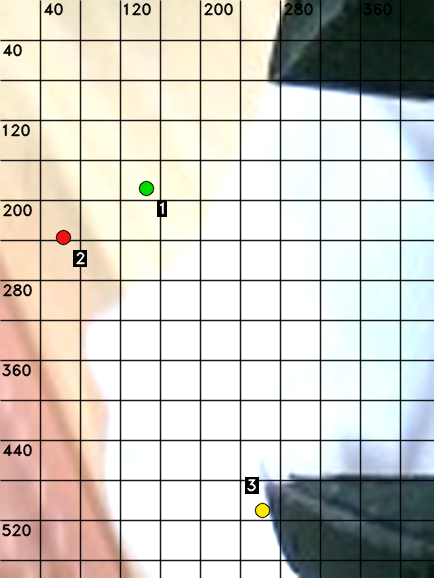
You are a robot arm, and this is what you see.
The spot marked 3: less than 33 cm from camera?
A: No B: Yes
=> B
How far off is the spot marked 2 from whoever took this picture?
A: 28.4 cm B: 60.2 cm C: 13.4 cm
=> A
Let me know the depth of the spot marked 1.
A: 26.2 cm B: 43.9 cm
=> A
